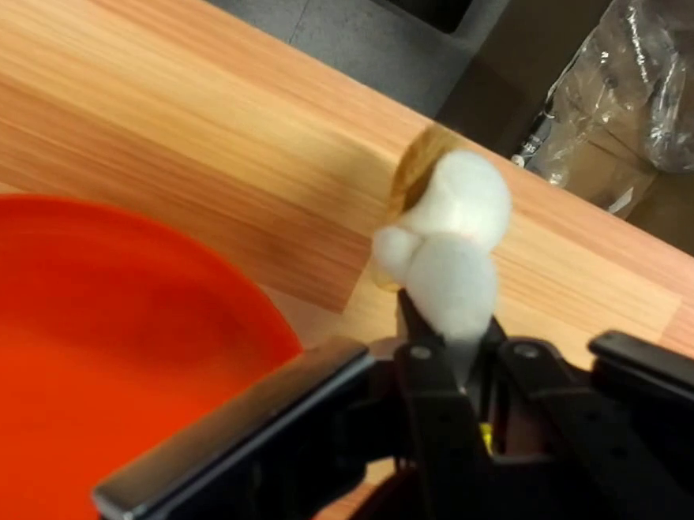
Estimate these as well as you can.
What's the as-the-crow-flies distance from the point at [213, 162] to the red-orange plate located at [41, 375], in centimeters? Around 9.3 cm.
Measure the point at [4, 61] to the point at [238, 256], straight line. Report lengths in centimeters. Around 9.1 cm.
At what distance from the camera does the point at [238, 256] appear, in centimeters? Around 20.2 cm.
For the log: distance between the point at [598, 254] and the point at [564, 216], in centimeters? Around 2.3 cm.
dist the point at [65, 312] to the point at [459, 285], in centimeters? Around 13.0 cm.
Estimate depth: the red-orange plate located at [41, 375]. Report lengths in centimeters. Around 19.6 cm.
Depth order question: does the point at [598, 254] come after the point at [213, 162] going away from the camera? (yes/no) Yes.
